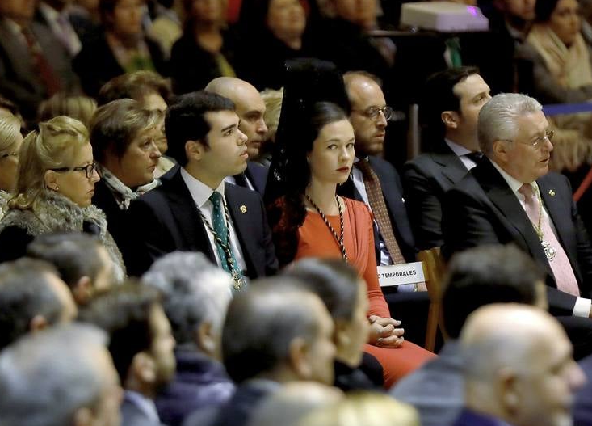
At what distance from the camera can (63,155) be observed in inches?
422

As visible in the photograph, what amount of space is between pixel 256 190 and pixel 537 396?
6252 mm

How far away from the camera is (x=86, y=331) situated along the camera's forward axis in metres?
6.23

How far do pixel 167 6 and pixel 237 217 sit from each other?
427 inches

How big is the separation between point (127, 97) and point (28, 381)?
7392mm

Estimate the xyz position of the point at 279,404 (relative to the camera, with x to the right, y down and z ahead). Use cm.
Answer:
(-3, 32, 604)

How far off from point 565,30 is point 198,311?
421 inches

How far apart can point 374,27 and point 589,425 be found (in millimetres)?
11964

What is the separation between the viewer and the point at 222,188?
1133 centimetres

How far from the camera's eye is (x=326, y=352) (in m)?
6.83

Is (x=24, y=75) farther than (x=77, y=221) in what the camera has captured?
Yes

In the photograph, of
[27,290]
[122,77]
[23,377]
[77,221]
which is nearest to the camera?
[23,377]

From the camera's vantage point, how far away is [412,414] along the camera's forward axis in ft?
17.8

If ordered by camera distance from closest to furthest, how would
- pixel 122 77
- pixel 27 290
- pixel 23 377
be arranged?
pixel 23 377 → pixel 27 290 → pixel 122 77

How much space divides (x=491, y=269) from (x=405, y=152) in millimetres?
8116

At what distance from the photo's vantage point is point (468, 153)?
43.2 feet

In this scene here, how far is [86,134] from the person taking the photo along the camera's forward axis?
35.6ft

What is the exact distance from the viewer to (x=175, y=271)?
818cm

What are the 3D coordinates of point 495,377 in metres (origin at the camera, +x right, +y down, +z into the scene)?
(0.36, 0.29, 6.41)

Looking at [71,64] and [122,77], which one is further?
[71,64]

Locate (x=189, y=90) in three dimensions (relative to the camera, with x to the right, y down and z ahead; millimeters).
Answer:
(-489, -559, 16461)

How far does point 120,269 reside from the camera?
34.3 feet
